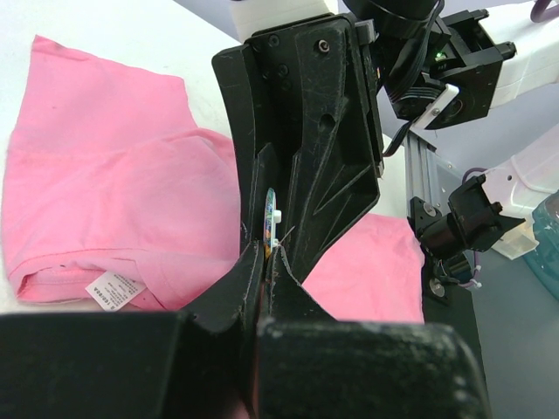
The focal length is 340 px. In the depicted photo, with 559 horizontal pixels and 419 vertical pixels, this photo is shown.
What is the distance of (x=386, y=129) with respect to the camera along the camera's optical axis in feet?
2.50

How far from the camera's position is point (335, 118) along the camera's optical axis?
0.15 m

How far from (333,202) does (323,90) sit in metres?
0.06

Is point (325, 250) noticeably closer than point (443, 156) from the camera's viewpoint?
Yes

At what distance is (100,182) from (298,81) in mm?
272

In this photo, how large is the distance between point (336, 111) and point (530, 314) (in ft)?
2.20

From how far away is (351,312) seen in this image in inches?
16.70

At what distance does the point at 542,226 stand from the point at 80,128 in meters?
0.82

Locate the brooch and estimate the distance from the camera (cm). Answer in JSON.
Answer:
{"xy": [269, 212], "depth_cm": 15.1}

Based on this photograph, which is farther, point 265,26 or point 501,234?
point 501,234

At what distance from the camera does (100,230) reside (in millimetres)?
336

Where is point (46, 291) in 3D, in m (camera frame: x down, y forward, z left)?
(0.066, 0.287, 0.195)

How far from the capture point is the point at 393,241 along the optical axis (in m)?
0.52

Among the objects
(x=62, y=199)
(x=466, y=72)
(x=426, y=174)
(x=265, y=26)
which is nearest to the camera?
(x=265, y=26)

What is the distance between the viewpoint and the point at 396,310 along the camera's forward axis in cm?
45.7

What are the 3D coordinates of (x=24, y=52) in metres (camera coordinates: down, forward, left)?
(-0.190, 0.403, 0.301)

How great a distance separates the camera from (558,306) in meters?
0.67

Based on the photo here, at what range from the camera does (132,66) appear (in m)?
0.47
